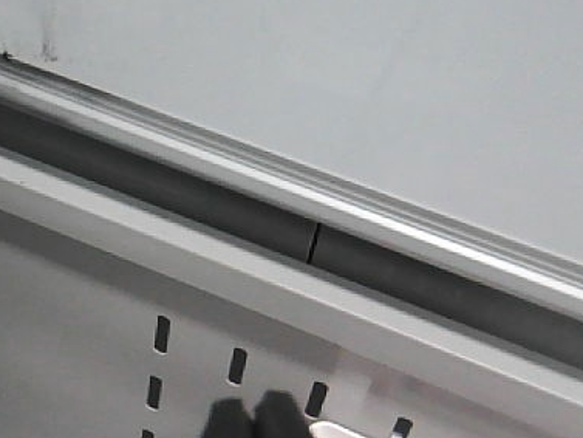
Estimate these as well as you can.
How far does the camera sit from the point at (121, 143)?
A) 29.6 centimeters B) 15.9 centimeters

A)

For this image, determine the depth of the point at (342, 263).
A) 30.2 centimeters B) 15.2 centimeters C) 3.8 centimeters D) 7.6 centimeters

A)

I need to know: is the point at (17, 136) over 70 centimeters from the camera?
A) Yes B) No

B)

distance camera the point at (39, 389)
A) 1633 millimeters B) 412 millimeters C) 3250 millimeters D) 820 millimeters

B)

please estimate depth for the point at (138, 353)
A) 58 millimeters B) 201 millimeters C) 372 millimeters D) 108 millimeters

C)

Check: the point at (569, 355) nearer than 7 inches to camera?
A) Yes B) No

B)

